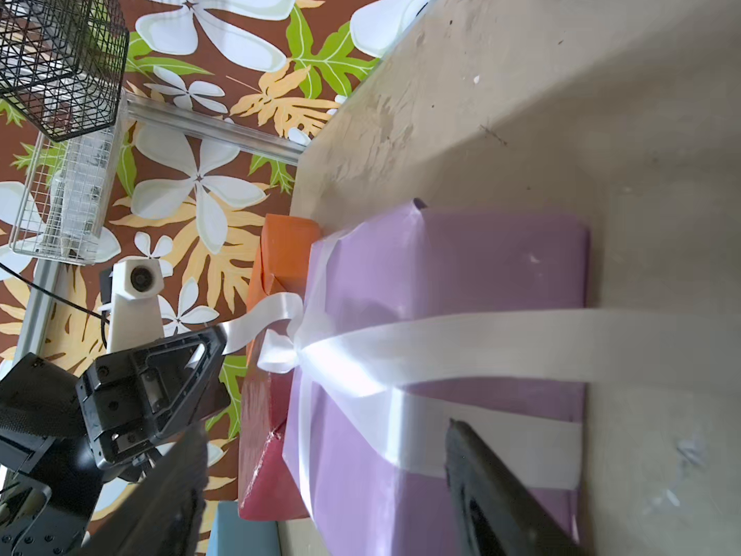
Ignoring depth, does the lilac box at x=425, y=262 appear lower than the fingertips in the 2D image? No.
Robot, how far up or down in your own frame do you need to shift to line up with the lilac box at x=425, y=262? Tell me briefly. 2.9 centimeters up relative to the gripper axis.
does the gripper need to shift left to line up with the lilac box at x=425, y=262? No.
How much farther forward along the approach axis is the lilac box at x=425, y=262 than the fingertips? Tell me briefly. 4.2 centimeters or so.
